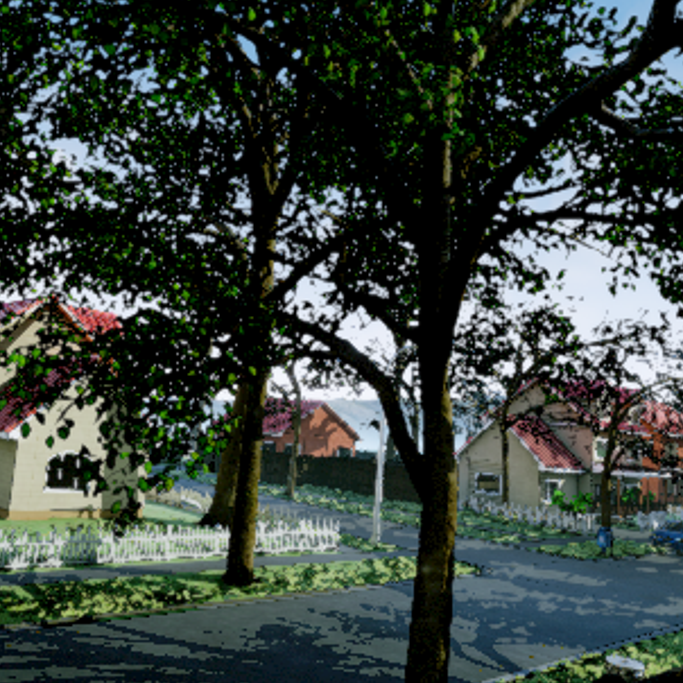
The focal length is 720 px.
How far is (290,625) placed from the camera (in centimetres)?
1743

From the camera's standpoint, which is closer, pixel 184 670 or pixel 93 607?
pixel 184 670

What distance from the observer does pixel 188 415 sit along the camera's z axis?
34.0 ft

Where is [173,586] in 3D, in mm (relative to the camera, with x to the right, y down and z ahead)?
(-4728, 6788, 19507)

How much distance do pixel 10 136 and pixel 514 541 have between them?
32.1m

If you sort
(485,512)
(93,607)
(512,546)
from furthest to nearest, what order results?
(485,512) → (512,546) → (93,607)

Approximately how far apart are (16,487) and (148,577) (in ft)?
31.0

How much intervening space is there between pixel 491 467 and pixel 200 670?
39486 mm

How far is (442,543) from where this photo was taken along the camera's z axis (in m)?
11.5

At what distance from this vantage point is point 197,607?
18.1m

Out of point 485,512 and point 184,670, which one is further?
point 485,512

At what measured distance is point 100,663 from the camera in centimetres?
1316

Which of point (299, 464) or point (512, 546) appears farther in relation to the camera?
point (299, 464)

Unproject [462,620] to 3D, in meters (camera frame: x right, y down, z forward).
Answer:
(3.09, 7.48, 19.93)

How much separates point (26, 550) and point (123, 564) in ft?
10.1

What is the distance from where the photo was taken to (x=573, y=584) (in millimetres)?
27279

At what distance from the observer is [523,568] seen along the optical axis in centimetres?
2955

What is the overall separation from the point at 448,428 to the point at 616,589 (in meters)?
18.8

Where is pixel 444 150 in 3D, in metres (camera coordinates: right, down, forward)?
(1.56, -3.05, 11.90)

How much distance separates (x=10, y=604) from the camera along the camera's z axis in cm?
1594

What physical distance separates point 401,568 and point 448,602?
15.3 meters

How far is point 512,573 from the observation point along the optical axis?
28.2 m

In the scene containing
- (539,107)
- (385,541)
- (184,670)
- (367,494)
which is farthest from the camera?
(367,494)
